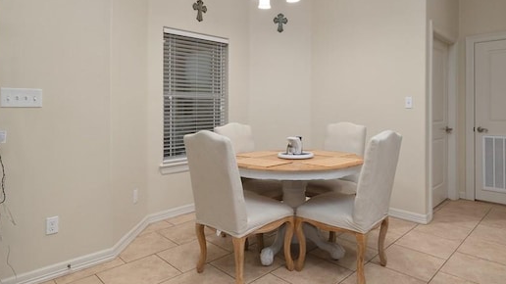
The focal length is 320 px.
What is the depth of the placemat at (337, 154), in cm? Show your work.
Edge pixels: (313, 154), (358, 155)
True size ~ 39.2 cm
Apparent size = sqrt((358 - 313)**2 + (155 - 154)**2) = 45 px
Distance from the camera = focal length * true size / apparent size = 320 * 39.2 / 45 = 278.8 cm
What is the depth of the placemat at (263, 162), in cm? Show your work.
Edge pixels: (236, 160), (290, 163)
True size ~ 39.2 cm
Apparent size = sqrt((290 - 236)**2 + (163 - 160)**2) = 54 px
Distance from the camera = focal length * true size / apparent size = 320 * 39.2 / 54 = 232.3 cm
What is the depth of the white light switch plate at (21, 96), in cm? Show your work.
Edge pixels: (0, 97), (42, 98)
True size ~ 26.7 cm
Apparent size = sqrt((42 - 0)**2 + (98 - 97)**2) = 42 px
Distance from the camera = focal length * true size / apparent size = 320 * 26.7 / 42 = 203.4 cm
